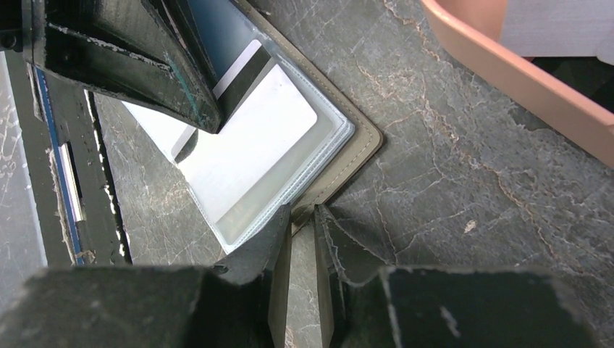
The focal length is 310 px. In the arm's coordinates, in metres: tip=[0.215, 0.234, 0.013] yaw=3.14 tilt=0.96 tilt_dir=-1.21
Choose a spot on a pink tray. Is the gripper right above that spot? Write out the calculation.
Pink tray: at (478, 54)
Going straight down, the gripper lands at: (307, 209)
Gap right in the image ≈ 0.073 m
Gap up in the image ≈ 0.052 m
Image right, in the arm's axes = (cos(yaw), sin(yaw)) = (cos(3.14), sin(3.14)) = (-1.000, 0.002)
Image up, in the arm's axes = (-sin(yaw), cos(yaw)) = (-0.002, -1.000)
Move = gap right × image right + gap up × image up = 0.073 × (-1.000, 0.002) + 0.052 × (-0.002, -1.000) = (-0.073, -0.052) m
Target = tip + move = (0.215, 0.234) + (-0.073, -0.052) = (0.142, 0.182) m
Length of the move = √((-0.073)² + (-0.052)²) = 0.090 m
Lined up (within 0.02 m)? 0.090 ≥ 0.02, so no
